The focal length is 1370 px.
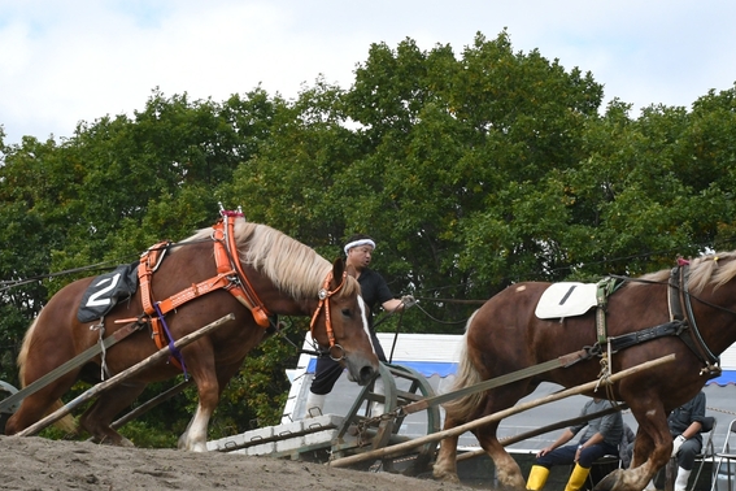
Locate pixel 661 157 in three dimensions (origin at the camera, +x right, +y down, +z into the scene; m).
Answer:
(6.57, -1.96, 30.55)

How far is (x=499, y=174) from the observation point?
30449 millimetres

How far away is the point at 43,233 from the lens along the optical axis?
35945mm

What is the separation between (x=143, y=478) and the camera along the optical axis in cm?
778

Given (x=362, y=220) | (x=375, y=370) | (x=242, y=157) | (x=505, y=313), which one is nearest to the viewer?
(x=375, y=370)

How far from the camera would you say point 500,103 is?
31.9 metres

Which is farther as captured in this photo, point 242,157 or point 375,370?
point 242,157

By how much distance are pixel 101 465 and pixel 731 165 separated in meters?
25.6

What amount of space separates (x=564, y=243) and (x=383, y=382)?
18704 mm

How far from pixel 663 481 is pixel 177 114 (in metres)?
24.8

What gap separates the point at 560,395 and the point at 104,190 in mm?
28455

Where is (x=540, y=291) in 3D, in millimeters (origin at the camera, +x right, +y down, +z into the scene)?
(1452, 387, 11465)

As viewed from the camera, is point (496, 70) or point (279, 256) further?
point (496, 70)

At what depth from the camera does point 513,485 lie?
428 inches

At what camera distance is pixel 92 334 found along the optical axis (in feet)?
33.6

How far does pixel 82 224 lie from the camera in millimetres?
36681

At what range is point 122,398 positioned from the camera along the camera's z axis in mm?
10723

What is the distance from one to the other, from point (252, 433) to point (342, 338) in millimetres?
1844

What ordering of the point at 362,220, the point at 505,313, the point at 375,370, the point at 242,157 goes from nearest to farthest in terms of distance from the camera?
the point at 375,370
the point at 505,313
the point at 362,220
the point at 242,157

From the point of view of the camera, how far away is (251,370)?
94.1ft

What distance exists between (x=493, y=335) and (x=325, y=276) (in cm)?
223

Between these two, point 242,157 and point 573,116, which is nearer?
point 573,116

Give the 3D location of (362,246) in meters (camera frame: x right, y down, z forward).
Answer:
(-0.04, 0.01, 11.14)
